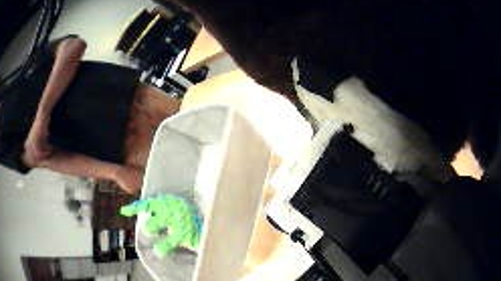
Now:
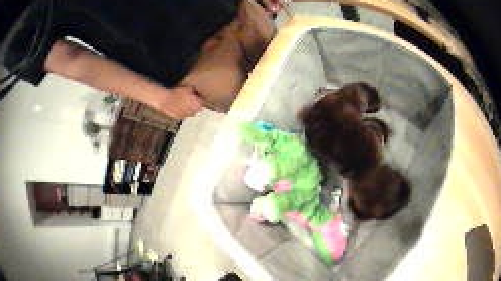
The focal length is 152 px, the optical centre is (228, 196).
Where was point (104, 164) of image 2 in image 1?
[89, 236]
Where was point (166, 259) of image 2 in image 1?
out of view
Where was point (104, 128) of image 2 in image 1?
[83, 203]
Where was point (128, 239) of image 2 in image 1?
out of view
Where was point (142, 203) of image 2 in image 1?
[133, 268]
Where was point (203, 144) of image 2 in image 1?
hidden
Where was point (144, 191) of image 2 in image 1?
[131, 256]
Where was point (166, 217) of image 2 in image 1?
[156, 276]
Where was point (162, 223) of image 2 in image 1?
out of view
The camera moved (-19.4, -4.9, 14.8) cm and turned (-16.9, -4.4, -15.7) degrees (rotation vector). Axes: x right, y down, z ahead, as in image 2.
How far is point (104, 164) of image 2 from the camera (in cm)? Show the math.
Same point in image 1: (89, 236)
Lens distortion: too large to triangulate
Depth ~ 184.8 cm
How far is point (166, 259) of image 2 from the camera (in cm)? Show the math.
Same point in image 1: out of view, so can't triangulate
Depth ~ 208.7 cm
